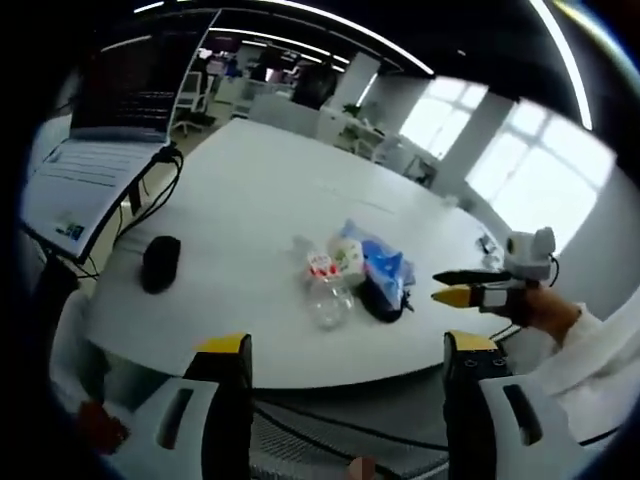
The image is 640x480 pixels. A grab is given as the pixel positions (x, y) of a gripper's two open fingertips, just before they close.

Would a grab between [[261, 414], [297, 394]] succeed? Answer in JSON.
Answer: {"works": false, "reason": "slips"}

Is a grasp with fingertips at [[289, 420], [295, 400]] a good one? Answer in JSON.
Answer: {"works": true}

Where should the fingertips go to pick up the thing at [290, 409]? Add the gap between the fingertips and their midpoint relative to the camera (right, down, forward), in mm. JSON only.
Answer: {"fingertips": [[266, 404], [315, 414]], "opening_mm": 64, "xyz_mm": [-63, 204, 201]}

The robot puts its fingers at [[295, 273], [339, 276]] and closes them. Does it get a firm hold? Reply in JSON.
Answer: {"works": true}

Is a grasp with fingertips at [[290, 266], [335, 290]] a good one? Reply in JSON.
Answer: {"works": false, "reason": "finger_hits_object"}

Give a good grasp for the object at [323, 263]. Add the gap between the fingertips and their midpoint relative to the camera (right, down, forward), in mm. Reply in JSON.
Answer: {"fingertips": [[299, 260], [326, 299]], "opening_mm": 86, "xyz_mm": [-49, 55, 356]}

